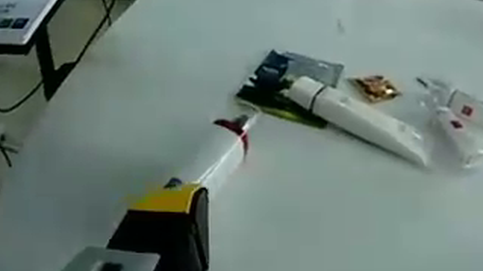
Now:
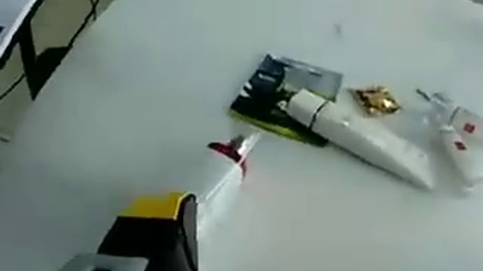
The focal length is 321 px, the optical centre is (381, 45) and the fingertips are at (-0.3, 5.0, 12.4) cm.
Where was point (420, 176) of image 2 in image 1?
[416, 154]
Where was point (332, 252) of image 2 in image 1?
[328, 220]
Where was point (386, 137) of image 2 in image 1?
[384, 118]
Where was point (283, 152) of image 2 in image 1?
[285, 131]
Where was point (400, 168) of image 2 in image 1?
[397, 147]
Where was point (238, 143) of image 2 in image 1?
[242, 121]
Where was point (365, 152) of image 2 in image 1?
[363, 132]
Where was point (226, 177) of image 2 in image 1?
[229, 152]
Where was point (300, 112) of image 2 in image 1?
[300, 95]
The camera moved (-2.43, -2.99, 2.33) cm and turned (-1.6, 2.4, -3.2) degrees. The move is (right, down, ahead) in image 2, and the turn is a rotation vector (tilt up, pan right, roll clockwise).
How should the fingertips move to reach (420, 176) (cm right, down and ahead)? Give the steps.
Same point in image 1: (416, 154)
Lens distortion: too large to triangulate
Depth ≈ 33.2 cm
Right of the camera ≈ 4.2 cm
Down from the camera ≈ 14.5 cm
Offset = (right, down, depth) − fingertips = (4.2, 14.5, 33.2) − (-0.3, 5.0, 12.4) = (4.5, 9.5, 20.8) cm
Would closing now pinch that exact spot? no
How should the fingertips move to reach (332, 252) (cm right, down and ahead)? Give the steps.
Same point in image 1: (328, 220)
Lens distortion: too large to triangulate
Depth ≈ 22.6 cm
Right of the camera ≈ -4.1 cm
Down from the camera ≈ 17.3 cm
Offset = (right, down, depth) − fingertips = (-4.1, 17.3, 22.6) − (-0.3, 5.0, 12.4) = (-3.8, 12.3, 10.2) cm
Would closing now pinch that exact spot? no
